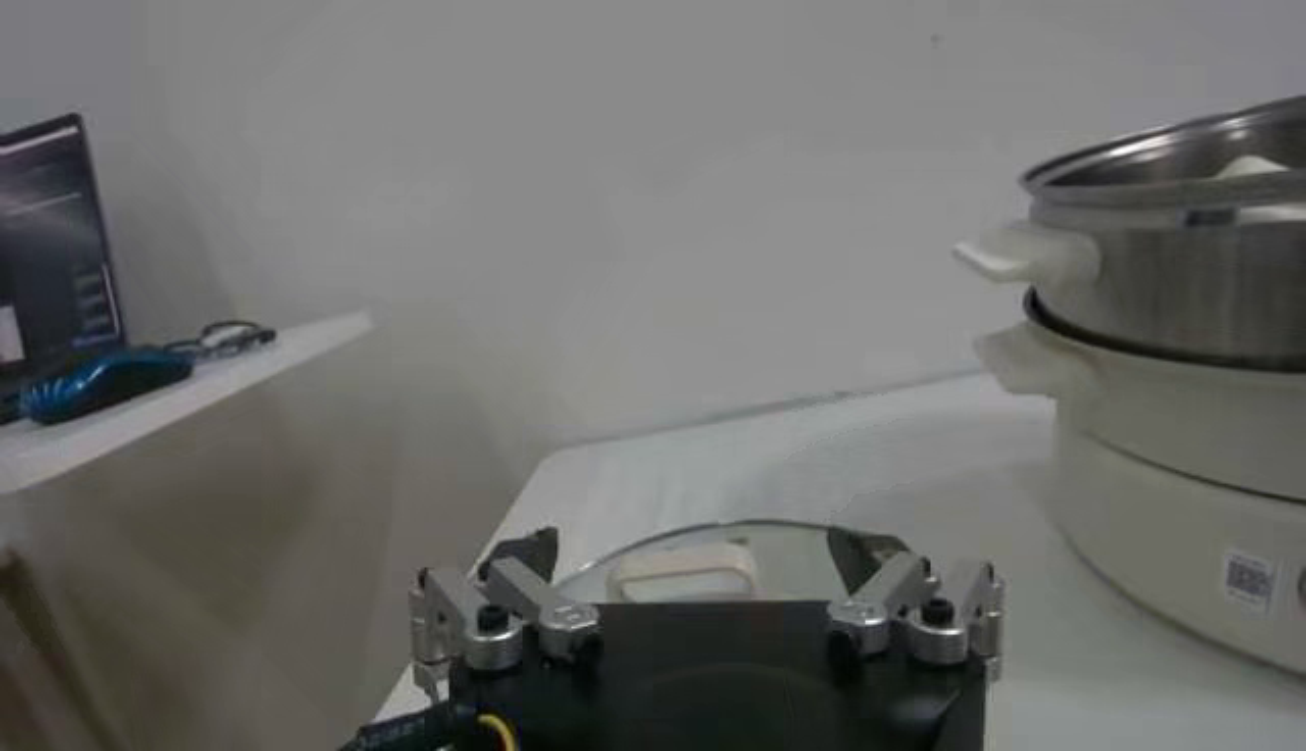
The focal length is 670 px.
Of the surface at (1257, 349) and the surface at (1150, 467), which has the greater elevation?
The surface at (1257, 349).
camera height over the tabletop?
Roughly 26.5 cm.
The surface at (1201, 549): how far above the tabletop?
Roughly 6.1 cm.
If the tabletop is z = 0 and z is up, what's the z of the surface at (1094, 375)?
Roughly 13.0 cm.
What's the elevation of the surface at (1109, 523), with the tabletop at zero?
Roughly 4.9 cm.
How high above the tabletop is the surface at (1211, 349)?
Roughly 15.3 cm.
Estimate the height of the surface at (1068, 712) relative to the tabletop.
Roughly 0.0 cm.
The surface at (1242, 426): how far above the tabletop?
Roughly 12.2 cm.
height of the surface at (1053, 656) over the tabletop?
Roughly 0.0 cm.
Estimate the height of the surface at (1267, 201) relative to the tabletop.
Roughly 20.9 cm.
